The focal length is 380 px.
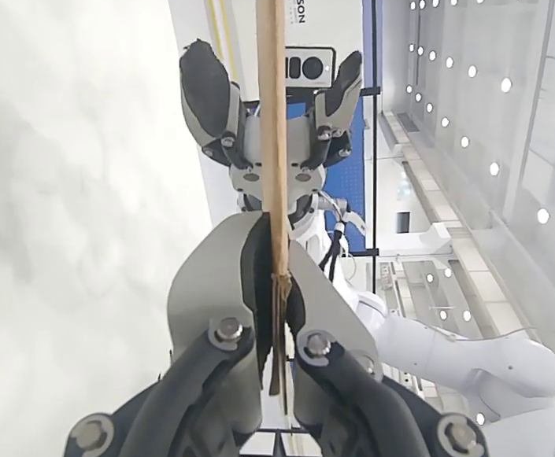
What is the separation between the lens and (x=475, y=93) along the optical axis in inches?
239.12

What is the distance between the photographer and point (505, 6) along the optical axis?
5.207 metres

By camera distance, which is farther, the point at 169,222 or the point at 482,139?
the point at 482,139

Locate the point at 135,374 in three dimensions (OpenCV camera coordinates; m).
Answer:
(-0.183, 0.187, 0.471)

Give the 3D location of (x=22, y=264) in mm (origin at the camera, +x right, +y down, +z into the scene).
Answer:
(-210, 30, 304)

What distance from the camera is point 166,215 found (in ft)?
1.906

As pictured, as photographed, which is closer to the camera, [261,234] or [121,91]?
[261,234]

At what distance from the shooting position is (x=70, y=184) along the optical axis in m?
0.367

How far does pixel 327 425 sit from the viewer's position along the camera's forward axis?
3.26 inches

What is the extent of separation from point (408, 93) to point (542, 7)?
297.7 cm

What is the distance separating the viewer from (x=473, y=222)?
605.5 cm

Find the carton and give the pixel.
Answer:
[274,62]

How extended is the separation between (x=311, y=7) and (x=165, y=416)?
310.2 centimetres

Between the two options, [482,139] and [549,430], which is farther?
[482,139]

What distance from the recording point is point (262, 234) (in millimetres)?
122

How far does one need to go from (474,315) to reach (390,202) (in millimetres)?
2312

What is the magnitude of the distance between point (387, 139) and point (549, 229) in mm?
3320

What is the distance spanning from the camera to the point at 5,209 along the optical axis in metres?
0.290
